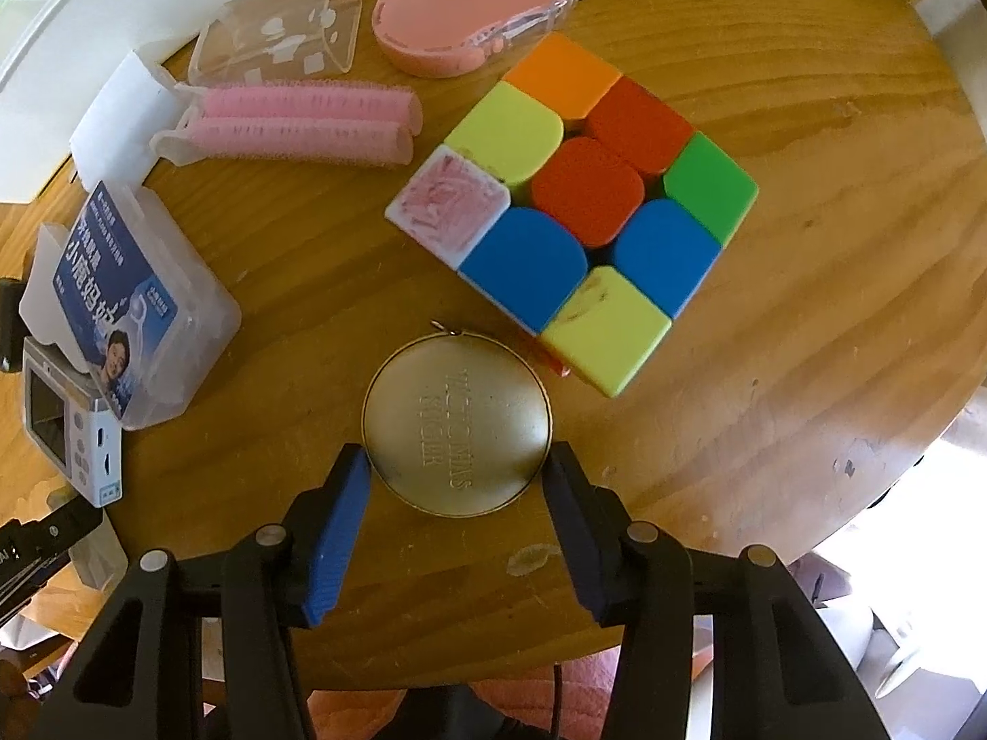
Pushing the colourful puzzle cube near column 588, row 185 to the round gold compact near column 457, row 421 moves it, in depth from the camera, farther
For the round gold compact versus the colourful puzzle cube near column 588, row 185 in the camera frame, the vertical direction is down.
